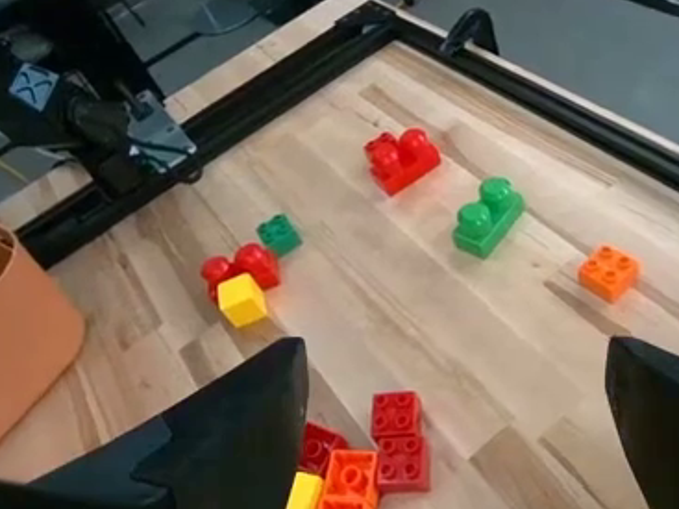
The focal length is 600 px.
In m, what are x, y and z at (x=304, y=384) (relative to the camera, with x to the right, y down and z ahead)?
(-0.006, 0.022, 0.105)

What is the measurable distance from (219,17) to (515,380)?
3.013m

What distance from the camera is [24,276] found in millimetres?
531

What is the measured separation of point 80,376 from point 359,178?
12.66 inches

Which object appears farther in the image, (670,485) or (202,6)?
(202,6)

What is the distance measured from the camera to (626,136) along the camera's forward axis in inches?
20.17

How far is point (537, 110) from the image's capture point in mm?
584

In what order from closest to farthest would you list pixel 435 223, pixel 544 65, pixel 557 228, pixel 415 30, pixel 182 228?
1. pixel 557 228
2. pixel 435 223
3. pixel 182 228
4. pixel 415 30
5. pixel 544 65

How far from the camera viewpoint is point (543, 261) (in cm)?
47.5

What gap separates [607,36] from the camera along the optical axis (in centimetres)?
205.0

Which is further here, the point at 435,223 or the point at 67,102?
the point at 67,102

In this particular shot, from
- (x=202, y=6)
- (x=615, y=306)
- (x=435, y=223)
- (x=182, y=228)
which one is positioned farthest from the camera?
(x=202, y=6)

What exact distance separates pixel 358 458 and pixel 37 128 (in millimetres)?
430

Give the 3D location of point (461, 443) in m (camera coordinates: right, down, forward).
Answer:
(0.085, 0.131, 0.407)

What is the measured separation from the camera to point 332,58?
0.747 metres

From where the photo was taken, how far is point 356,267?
541mm

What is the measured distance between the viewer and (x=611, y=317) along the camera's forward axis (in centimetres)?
42.3

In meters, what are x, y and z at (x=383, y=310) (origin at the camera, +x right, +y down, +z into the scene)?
(0.039, 0.046, 0.501)

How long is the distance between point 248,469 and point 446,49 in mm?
660

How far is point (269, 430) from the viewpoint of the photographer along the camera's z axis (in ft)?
0.280

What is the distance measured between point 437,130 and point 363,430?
32.7 cm

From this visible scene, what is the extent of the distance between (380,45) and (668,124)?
132.9cm

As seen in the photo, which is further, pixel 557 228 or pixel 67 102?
pixel 67 102
